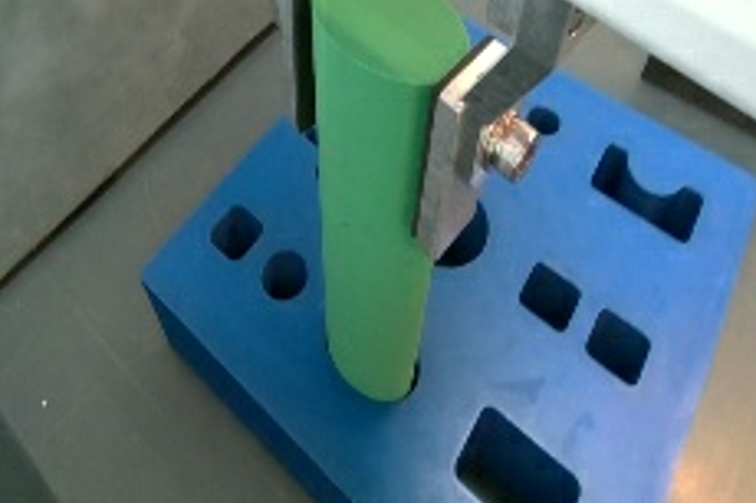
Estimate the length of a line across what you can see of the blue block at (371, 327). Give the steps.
Real span ≈ 24.6 cm
Edges: (153, 260), (689, 426)
Span in pixels = √((689 - 153)² + (426 - 260)²) = 561 px
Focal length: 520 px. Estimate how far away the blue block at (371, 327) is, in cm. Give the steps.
Depth = focal length · real span / span in pixels = 520 · 24.6 / 561 = 22.8 cm
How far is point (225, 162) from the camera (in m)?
0.352
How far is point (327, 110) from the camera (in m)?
0.136
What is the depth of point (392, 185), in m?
0.139
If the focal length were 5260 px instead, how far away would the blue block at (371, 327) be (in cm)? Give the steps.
Depth = focal length · real span / span in pixels = 5260 · 24.6 / 561 = 230.7 cm
